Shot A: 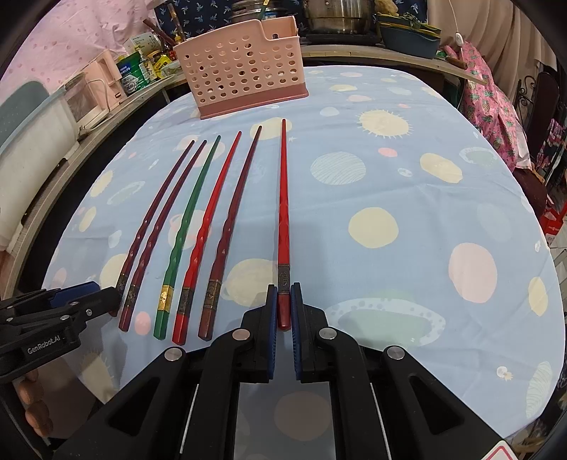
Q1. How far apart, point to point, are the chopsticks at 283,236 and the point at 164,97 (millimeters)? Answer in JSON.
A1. {"answer_mm": 763}

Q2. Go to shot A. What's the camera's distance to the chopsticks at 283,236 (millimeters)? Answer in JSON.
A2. {"answer_mm": 151}

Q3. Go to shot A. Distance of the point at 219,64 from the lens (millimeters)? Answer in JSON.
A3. {"answer_mm": 238}

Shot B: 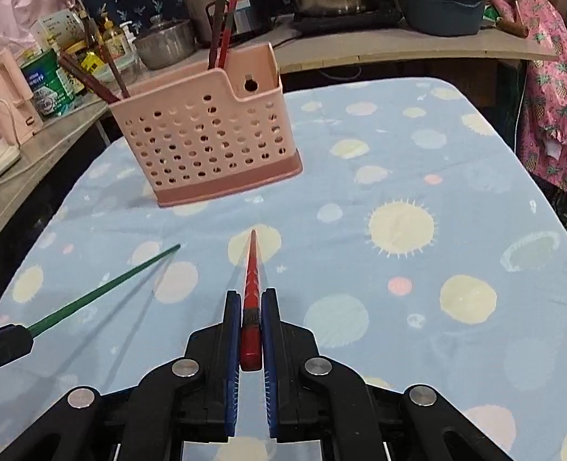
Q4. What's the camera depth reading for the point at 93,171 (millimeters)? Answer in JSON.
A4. {"answer_mm": 540}

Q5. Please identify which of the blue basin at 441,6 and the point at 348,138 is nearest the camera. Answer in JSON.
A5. {"answer": "point at 348,138"}

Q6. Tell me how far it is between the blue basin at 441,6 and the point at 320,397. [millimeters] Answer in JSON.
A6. {"answer_mm": 792}

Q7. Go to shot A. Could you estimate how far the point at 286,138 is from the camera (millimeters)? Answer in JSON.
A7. {"answer_mm": 224}

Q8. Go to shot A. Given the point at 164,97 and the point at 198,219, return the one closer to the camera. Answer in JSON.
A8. {"answer": "point at 198,219"}

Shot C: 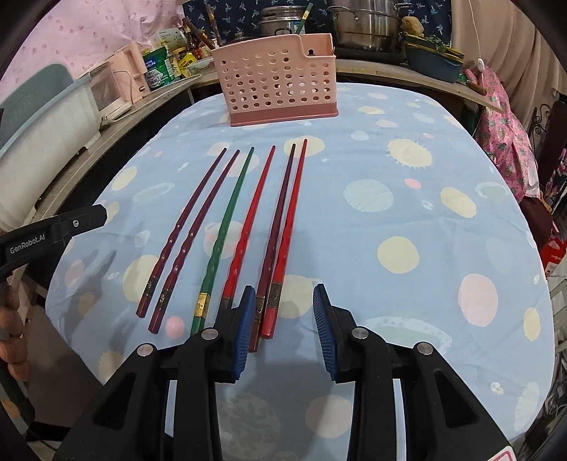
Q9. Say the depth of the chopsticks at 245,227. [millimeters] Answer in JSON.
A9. {"answer_mm": 195}

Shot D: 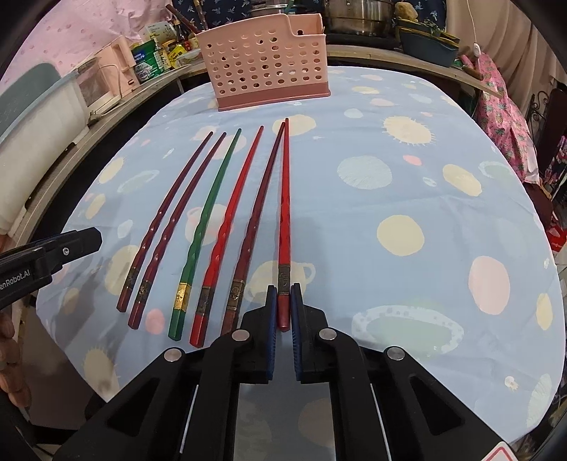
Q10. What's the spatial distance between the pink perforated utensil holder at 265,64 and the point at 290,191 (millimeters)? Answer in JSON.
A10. {"answer_mm": 227}

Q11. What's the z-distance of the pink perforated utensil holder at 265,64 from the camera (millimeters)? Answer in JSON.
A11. {"answer_mm": 244}

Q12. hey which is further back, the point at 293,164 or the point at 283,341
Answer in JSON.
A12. {"answer": "point at 293,164"}

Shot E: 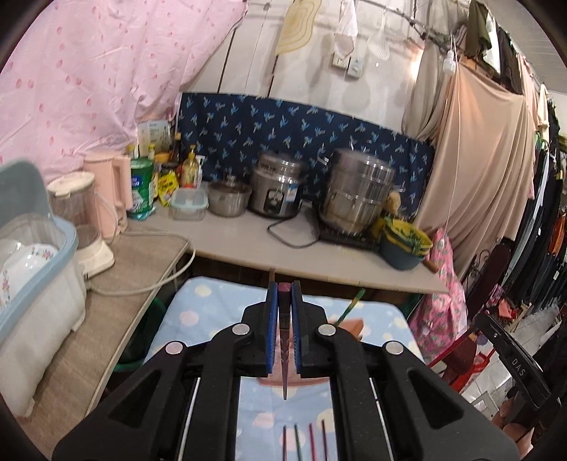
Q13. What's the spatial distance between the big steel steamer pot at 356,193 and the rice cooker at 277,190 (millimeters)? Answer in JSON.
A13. {"answer_mm": 317}

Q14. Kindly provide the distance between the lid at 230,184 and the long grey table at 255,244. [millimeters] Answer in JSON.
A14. {"answer_mm": 290}

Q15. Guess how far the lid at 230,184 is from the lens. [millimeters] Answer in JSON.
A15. {"answer_mm": 860}

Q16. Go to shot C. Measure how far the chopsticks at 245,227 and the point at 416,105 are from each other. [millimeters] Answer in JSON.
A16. {"answer_mm": 446}

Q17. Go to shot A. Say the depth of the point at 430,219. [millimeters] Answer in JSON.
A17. {"answer_mm": 138}

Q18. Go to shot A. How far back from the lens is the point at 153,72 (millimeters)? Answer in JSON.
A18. {"answer_mm": 679}

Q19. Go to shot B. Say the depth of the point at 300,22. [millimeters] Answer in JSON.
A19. {"answer_mm": 739}

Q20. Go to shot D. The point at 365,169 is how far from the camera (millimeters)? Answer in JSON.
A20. {"answer_mm": 180}

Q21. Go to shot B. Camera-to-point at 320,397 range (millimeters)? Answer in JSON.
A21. {"answer_mm": 74}

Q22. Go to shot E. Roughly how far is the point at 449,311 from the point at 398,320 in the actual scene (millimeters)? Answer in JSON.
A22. {"answer_mm": 535}

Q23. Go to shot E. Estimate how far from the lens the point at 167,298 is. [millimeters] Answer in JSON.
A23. {"answer_mm": 682}

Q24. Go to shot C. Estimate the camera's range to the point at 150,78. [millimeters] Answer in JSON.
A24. {"answer_mm": 599}

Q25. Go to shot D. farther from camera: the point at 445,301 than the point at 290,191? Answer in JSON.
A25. {"answer": false}

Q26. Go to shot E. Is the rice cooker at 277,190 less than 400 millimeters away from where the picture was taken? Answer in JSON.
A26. {"answer": false}

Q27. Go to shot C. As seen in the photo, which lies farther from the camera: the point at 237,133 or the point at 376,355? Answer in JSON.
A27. {"answer": "point at 237,133"}

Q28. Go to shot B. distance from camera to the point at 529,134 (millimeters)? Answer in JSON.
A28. {"answer_mm": 693}

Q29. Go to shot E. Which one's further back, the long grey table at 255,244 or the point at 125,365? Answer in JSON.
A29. {"answer": "long grey table at 255,244"}

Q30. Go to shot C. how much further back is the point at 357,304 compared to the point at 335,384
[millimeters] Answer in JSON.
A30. {"answer_mm": 30}

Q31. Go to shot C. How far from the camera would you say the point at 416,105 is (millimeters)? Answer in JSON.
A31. {"answer_mm": 344}

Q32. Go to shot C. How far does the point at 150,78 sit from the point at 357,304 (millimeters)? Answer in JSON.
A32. {"answer_mm": 1047}

